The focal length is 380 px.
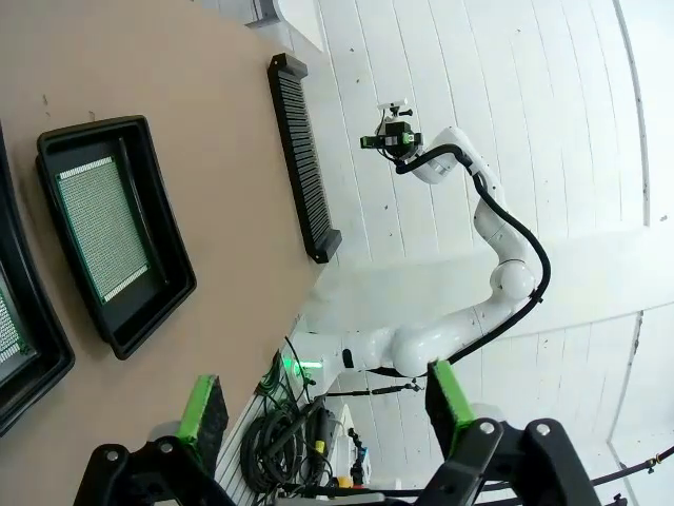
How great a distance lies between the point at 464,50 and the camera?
165.6 centimetres

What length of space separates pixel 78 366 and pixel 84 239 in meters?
0.104

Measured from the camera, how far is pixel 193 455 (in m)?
0.092

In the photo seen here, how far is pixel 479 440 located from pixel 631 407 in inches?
117.19

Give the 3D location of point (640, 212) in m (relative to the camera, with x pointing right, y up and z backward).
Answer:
(1.728, 0.256, -1.648)

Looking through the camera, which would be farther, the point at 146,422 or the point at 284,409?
the point at 284,409

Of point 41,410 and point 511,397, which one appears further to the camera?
point 511,397

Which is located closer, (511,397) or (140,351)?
(140,351)

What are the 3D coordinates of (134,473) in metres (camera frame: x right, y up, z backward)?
(-0.058, -0.062, -0.086)

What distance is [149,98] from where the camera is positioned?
1.189ft

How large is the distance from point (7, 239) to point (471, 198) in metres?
1.922

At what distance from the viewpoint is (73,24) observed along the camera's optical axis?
0.793 feet

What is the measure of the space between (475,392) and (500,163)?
1380 millimetres

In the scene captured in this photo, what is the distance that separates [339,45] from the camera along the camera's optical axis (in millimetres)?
1774

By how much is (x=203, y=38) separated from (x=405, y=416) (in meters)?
2.405

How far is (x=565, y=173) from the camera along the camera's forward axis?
1715 mm

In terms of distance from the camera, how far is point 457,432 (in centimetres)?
9.2

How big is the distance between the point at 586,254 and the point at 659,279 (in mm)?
586

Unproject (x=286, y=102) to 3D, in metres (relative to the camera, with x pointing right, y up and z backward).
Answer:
(-0.105, 0.334, -0.772)

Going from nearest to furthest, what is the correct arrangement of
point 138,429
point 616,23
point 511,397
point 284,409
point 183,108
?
point 138,429 < point 183,108 < point 284,409 < point 616,23 < point 511,397

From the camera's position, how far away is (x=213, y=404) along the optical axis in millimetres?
117

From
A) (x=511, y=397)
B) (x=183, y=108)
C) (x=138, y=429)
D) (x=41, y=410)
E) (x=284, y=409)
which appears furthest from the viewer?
(x=511, y=397)

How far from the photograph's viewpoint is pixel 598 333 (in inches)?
73.79
